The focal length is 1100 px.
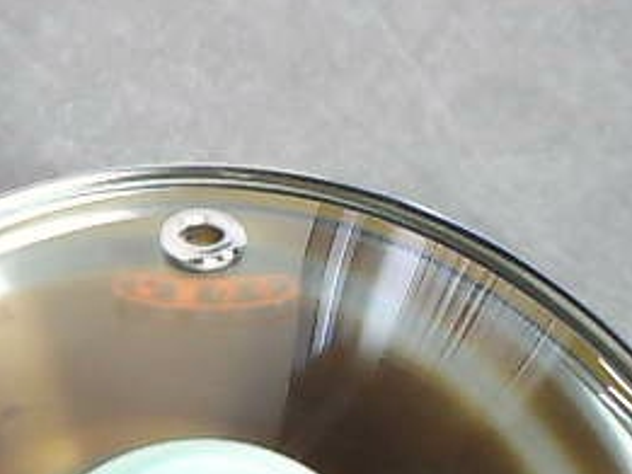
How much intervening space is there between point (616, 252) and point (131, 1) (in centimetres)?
18.3

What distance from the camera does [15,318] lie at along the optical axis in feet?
0.539

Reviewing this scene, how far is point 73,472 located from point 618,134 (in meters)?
0.282

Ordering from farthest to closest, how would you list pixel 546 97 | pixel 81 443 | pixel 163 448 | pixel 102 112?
1. pixel 546 97
2. pixel 102 112
3. pixel 81 443
4. pixel 163 448

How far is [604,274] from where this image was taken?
35.7cm

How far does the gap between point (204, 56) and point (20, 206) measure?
0.710 feet

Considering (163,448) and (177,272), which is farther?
(177,272)

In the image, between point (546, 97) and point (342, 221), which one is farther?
point (546, 97)

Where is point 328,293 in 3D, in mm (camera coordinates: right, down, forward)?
(2, 9, 173)

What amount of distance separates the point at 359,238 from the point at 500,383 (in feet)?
0.102

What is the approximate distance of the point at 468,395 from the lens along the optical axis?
168 mm

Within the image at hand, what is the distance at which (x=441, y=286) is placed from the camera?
0.569 feet

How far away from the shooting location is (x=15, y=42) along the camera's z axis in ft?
1.214

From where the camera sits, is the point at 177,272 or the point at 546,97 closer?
the point at 177,272

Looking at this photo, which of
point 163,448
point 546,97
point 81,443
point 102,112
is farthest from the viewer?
point 546,97

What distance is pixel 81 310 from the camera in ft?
0.548

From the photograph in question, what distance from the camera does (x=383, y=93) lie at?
380mm

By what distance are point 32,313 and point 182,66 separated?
22.1 cm

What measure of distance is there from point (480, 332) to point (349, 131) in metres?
0.207

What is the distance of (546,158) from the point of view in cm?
37.6

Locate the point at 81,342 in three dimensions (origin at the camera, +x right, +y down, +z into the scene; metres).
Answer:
(-0.036, 0.016, 0.165)

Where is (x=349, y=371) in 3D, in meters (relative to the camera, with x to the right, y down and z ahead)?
(0.005, 0.021, 0.170)

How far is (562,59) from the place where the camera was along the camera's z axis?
39.6 cm
